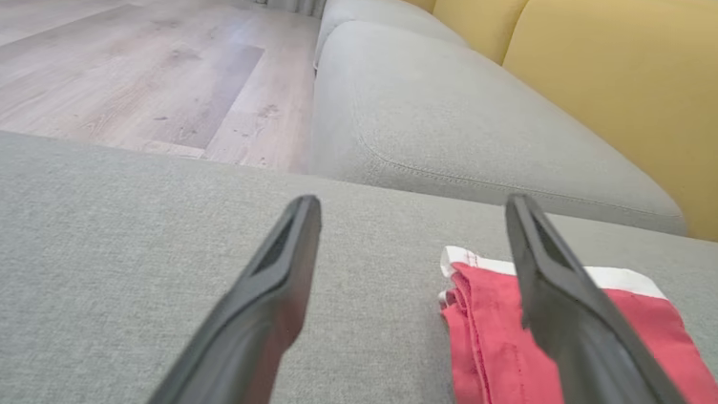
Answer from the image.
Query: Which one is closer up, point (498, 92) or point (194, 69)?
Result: point (498, 92)
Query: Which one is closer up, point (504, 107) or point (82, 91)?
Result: point (504, 107)
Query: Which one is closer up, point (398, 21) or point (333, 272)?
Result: point (333, 272)
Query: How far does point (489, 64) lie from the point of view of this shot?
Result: 4.4 feet
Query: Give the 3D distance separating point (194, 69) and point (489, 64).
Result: 3.5 feet
